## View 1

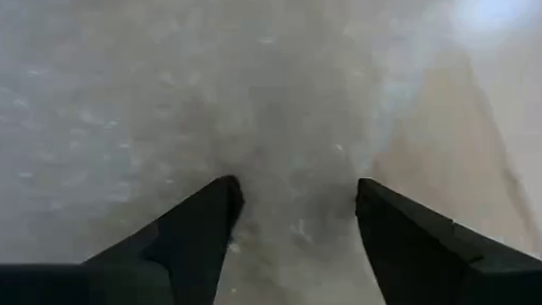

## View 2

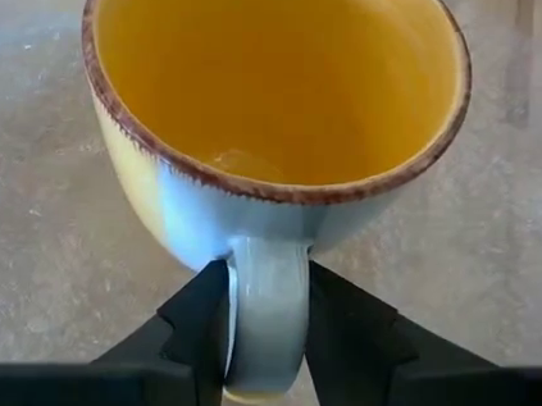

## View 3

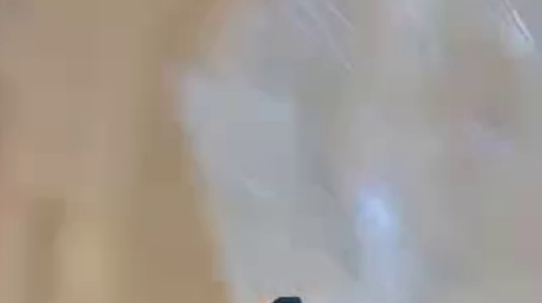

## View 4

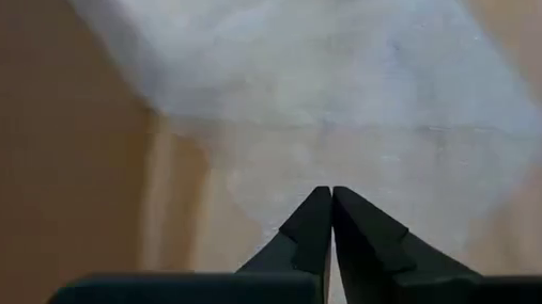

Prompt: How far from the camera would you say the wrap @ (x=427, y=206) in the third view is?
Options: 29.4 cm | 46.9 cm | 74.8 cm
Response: 29.4 cm

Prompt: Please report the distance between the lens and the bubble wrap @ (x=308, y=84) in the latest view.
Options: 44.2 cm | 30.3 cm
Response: 30.3 cm

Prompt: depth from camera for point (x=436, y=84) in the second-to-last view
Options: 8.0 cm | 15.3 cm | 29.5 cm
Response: 29.5 cm

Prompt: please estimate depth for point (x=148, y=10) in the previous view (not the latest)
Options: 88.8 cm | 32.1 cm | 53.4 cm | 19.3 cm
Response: 32.1 cm

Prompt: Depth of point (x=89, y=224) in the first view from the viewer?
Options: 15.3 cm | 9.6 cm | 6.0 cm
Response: 9.6 cm

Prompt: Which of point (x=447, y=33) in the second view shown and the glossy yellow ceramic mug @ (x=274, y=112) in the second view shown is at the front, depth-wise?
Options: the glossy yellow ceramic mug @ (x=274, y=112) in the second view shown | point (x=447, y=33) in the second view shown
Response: point (x=447, y=33) in the second view shown

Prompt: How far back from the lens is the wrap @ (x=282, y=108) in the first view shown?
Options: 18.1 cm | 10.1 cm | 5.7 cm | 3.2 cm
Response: 10.1 cm

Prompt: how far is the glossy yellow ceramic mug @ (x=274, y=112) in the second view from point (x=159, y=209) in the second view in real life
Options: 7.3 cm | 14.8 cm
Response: 7.3 cm

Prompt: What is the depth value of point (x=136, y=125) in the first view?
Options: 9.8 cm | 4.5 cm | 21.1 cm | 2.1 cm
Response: 9.8 cm

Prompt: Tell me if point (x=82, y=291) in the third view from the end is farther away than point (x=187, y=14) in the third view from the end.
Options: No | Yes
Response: Yes

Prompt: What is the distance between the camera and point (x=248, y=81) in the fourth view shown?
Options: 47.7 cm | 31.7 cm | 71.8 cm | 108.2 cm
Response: 31.7 cm

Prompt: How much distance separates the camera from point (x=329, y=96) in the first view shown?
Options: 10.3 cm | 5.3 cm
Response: 10.3 cm

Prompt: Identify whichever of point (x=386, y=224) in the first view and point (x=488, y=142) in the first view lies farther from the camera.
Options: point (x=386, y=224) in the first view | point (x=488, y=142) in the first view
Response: point (x=488, y=142) in the first view

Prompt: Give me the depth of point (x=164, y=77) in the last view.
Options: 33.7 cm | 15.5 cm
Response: 33.7 cm

